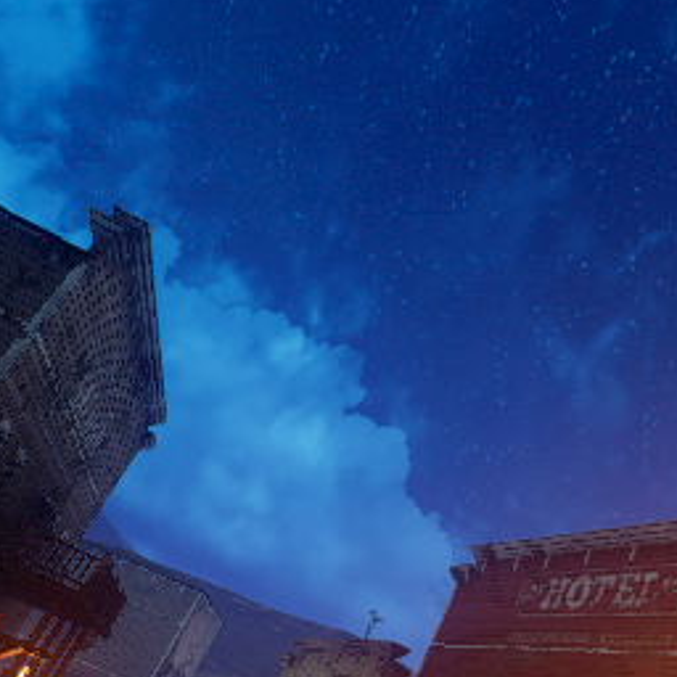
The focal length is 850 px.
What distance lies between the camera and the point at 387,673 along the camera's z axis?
30195 millimetres

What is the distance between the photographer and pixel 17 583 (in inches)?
946

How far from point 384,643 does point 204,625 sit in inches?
1039

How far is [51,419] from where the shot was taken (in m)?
24.3

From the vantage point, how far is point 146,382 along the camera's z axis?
30.5 metres

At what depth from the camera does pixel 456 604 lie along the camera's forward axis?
29.8 meters

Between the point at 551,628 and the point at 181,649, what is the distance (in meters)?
33.5

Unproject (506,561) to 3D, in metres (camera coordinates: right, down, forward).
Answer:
(5.95, 8.00, 28.73)

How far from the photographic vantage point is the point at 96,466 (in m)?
30.2

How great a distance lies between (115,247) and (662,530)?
15.9 meters

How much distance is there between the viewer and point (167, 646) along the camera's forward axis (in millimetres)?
50110

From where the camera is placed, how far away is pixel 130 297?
2518cm

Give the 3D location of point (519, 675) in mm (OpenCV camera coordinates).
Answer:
(5439, 10303, 24037)

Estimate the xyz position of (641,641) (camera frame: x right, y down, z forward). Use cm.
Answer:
(801, 811, 2060)

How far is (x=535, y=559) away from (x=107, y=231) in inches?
636

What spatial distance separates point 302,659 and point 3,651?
2310 centimetres

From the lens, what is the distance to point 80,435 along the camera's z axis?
27.1m

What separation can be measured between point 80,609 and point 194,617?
29.9 metres
